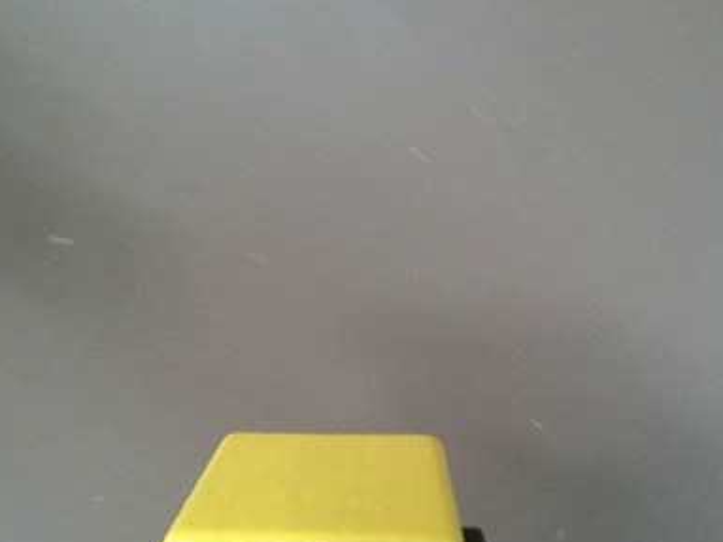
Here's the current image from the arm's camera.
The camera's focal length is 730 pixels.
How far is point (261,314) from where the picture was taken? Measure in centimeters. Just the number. 38.2
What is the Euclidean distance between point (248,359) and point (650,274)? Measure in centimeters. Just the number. 20.9
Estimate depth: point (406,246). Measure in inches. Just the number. 14.5
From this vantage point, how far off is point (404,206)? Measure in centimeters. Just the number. 36.4
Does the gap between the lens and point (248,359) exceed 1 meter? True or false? False
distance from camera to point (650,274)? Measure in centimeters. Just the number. 35.5
